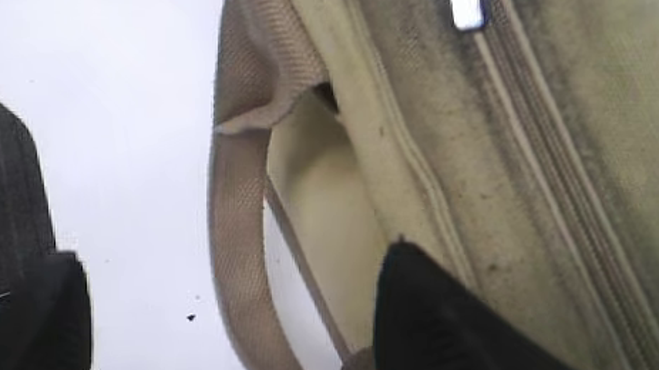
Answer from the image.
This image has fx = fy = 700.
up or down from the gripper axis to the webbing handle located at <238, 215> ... down
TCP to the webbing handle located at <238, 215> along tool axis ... 17 cm
